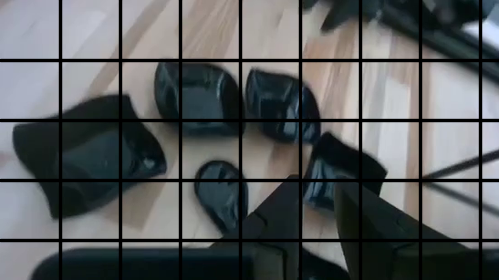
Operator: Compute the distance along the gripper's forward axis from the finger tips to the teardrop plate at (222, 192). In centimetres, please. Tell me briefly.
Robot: 14.8 centimetres along the approach axis.
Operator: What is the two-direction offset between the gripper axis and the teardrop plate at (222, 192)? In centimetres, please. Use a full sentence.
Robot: Move 7.5 centimetres to the left and 9.4 centimetres down to align with the teardrop plate at (222, 192).
